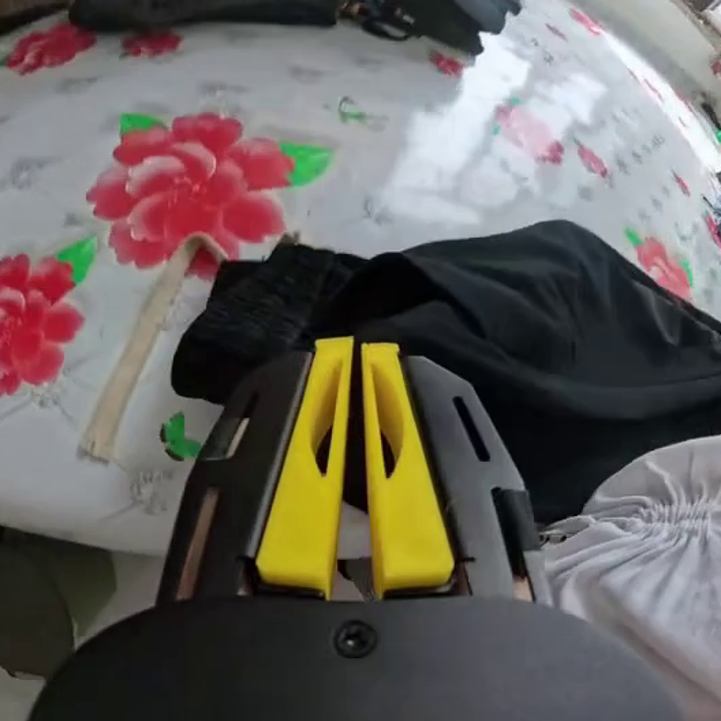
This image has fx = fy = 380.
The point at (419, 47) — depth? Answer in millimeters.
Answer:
It's 528 millimeters away.
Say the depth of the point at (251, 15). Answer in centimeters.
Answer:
Around 40.7 centimeters.
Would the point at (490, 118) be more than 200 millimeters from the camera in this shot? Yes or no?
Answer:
Yes
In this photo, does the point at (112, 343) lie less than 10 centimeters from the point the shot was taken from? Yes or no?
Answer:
No
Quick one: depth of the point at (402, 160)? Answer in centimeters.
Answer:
I'd estimate 42.5 centimeters.
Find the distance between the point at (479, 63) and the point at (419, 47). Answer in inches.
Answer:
5.3 inches or so.
